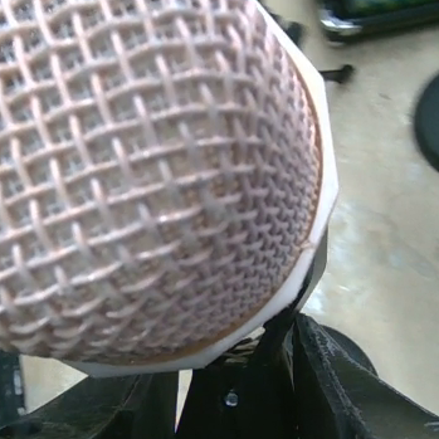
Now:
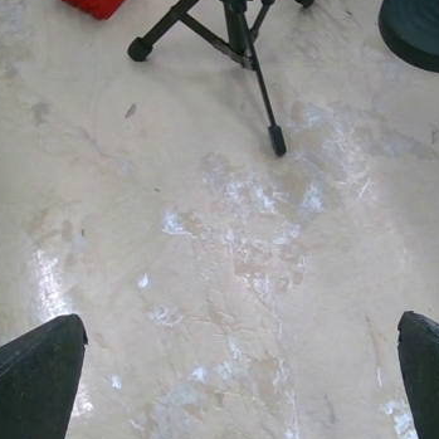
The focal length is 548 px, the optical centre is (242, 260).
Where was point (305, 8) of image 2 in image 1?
[341, 85]
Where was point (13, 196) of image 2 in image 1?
hidden
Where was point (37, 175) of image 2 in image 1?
hidden
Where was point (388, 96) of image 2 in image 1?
[404, 201]
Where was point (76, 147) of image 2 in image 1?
hidden
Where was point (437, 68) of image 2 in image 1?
out of view
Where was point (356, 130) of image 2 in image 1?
[367, 233]
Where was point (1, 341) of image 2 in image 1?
[29, 389]
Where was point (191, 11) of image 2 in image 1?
hidden
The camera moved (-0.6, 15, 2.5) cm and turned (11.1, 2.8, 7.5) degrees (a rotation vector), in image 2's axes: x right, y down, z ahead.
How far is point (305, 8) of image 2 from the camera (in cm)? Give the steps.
In image 1: (341, 85)
Lens distortion: small
Corrected for the turn = (341, 85) rotated by (-11.1, -2.8, -7.5) degrees = (294, 188)
Disparity in y = 188 - 8 = 180 px
Pixels from centre = 188 - 260 = -72 px
Depth = (focal length * move down - pixels from centre * move ahead) / disparity = (548 * 15 - (-72) * 2.5) / 180 = (8220 - (-180)) / 180 = 8400 / 180 = 46.7 cm
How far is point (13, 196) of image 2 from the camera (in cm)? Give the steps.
In image 1: hidden, so can't triangulate
Depth by eye ≈ 41.8 cm
